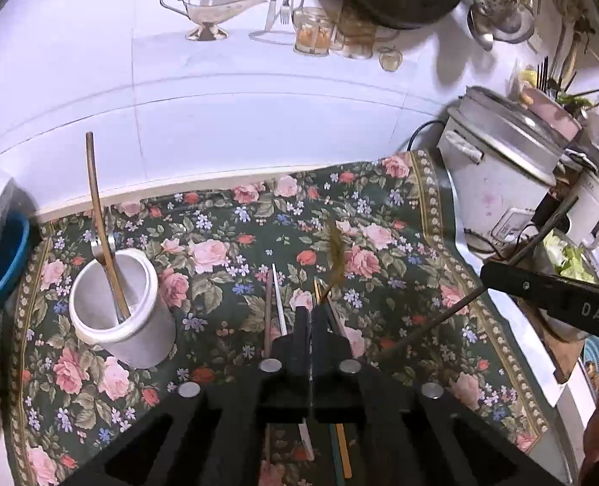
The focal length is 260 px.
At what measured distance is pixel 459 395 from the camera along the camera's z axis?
0.766 feet

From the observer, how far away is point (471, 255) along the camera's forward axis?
42.3cm

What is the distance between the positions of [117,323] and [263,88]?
0.347m

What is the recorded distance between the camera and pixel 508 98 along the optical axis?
0.450 m

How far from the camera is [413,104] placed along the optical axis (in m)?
0.414

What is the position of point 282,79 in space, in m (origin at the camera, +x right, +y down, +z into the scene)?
(-0.027, -0.233, 0.322)

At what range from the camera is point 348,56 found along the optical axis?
0.318m

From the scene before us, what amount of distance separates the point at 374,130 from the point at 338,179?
4.85 inches

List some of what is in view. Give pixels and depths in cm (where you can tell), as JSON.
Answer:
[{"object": "floral cloth", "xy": [395, 238], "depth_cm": 41.8}, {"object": "gold spoon", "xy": [336, 251]}, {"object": "white utensil holder", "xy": [143, 337], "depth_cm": 18.2}, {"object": "white rice cooker", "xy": [506, 187], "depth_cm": 31.6}]

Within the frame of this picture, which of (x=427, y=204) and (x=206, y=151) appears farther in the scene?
(x=427, y=204)

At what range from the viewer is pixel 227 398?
0.209ft

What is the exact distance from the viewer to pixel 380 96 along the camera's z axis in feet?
1.269

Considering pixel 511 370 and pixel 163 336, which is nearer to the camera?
pixel 163 336

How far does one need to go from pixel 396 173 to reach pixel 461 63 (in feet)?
0.970

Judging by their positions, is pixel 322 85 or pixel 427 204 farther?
pixel 427 204

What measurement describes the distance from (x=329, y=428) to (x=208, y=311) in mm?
183

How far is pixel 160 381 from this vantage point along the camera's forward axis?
21.3 cm

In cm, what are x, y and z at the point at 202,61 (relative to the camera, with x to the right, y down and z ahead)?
(-12.8, -23.6, 26.3)
